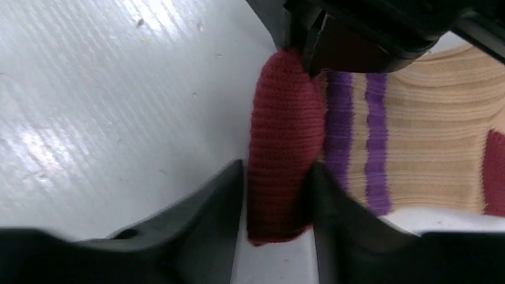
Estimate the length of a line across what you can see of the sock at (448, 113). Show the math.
Real size ≈ 8.1 cm
Opposite edges: (446, 207), (450, 51)
Size in pixels = √((450 - 446)² + (207 - 51)²) = 156 px
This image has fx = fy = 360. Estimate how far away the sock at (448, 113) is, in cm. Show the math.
Distance = focal length × real size / size in pixels = 360 × 8.1 / 156 = 18.7 cm
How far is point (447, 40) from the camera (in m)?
0.192
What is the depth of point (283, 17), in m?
0.100
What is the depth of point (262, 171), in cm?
13.6
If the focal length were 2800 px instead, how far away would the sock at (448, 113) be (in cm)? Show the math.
Distance = focal length × real size / size in pixels = 2800 × 8.1 / 156 = 145.4 cm
